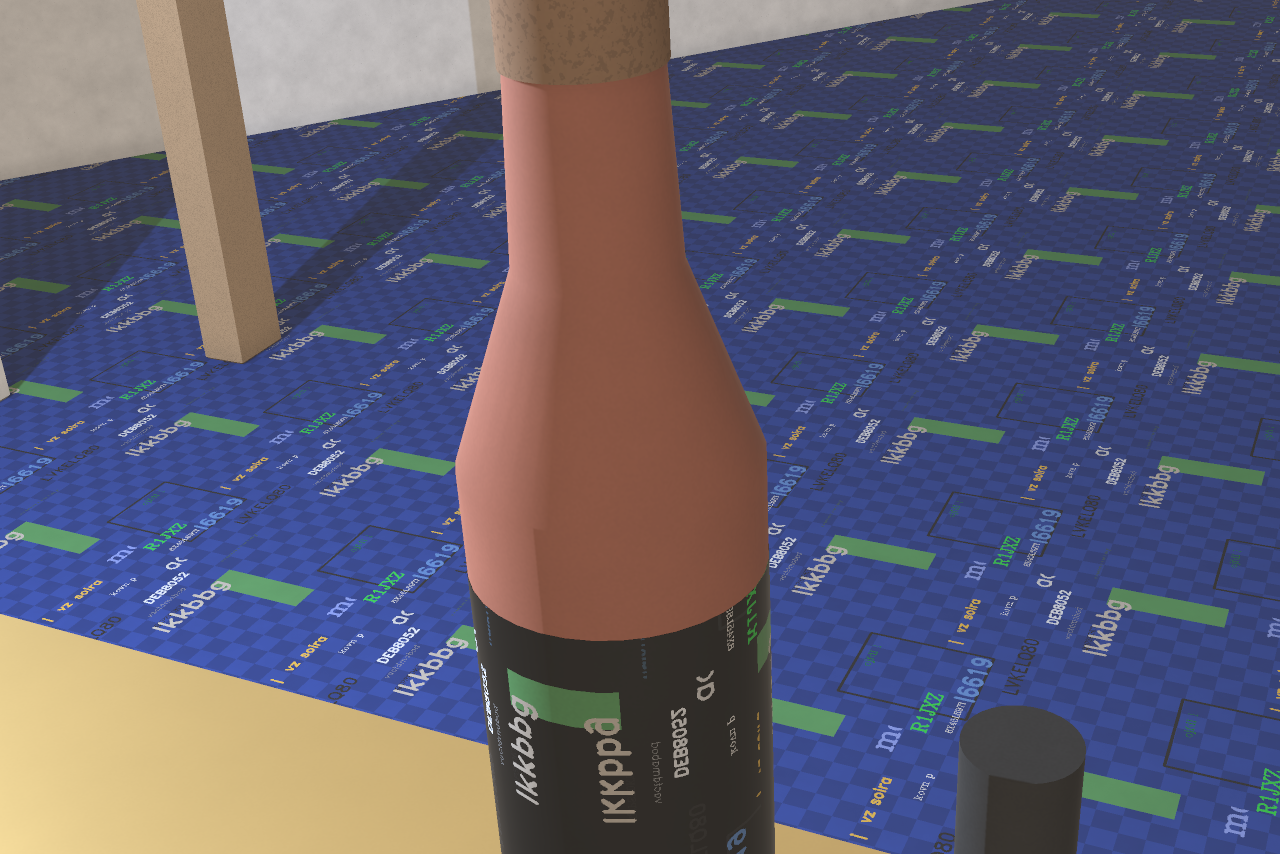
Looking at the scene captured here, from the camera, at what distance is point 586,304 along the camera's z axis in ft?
0.91

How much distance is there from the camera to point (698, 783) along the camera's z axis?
1.030 ft

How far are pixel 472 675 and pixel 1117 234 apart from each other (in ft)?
4.88

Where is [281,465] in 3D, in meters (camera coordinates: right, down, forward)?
(-0.464, 0.050, 2.088)

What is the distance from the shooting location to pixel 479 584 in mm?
307

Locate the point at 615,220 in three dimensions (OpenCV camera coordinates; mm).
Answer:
(-4, -35, 273)

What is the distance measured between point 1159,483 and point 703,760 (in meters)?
1.73

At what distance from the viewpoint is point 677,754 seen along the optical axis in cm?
30.9

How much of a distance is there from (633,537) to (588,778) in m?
0.06

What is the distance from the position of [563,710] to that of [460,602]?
1494 millimetres

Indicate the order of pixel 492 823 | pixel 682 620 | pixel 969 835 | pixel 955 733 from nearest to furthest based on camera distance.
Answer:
pixel 682 620, pixel 969 835, pixel 492 823, pixel 955 733

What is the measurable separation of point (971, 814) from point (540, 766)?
105mm

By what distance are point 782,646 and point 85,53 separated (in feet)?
7.21

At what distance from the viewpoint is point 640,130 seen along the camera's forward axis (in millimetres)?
269

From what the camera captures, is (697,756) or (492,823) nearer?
(697,756)

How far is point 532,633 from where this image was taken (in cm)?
29.9

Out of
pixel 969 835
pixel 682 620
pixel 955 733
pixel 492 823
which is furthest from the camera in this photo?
pixel 955 733

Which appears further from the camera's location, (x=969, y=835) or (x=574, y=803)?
(x=969, y=835)

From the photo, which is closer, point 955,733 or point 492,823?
point 492,823

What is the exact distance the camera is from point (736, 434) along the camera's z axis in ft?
0.97

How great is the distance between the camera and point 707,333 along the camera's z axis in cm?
29.2

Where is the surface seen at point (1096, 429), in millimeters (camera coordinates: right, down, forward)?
(582, 3, 2056)

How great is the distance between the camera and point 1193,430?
203.9 centimetres
